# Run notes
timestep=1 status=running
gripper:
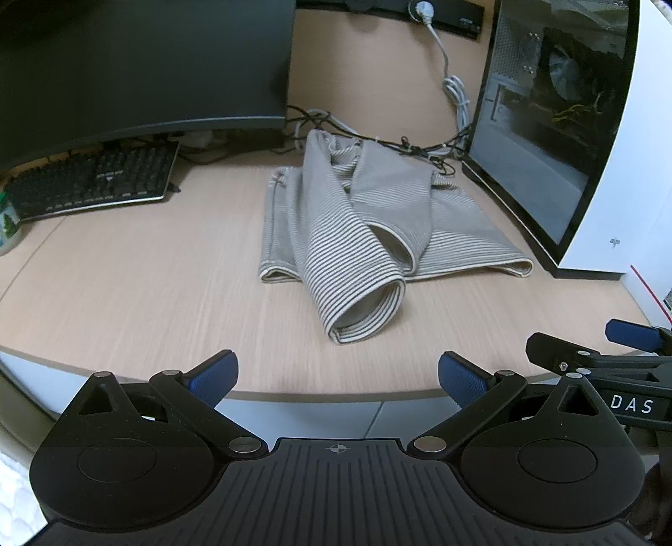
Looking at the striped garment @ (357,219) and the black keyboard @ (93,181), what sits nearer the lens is the striped garment.
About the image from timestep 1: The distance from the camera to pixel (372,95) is 55.7 centimeters.
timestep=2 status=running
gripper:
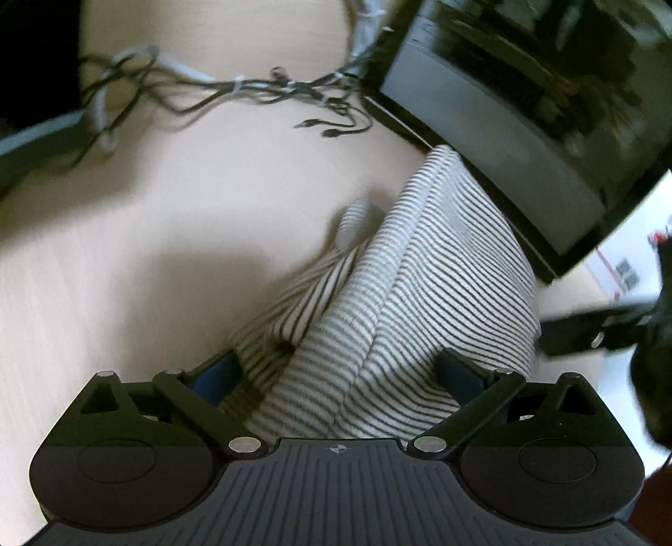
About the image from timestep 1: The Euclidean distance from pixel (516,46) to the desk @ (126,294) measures 65.7 centimeters.
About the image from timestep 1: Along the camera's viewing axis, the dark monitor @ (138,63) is 30.7 centimeters out.
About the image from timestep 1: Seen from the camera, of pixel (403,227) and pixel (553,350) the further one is pixel (403,227).
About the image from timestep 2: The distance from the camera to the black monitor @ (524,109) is 25.6 centimeters.
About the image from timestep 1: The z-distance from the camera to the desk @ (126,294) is 25.8 centimeters.
